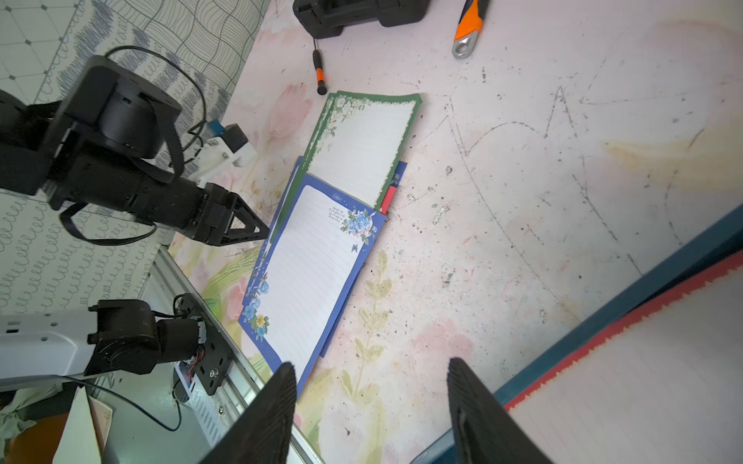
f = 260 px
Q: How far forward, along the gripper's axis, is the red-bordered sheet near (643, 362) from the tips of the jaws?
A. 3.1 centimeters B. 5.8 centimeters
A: B
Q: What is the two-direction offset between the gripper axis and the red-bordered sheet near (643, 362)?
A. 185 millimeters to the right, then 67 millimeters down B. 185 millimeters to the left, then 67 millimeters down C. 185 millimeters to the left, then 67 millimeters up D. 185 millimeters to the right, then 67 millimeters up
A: A
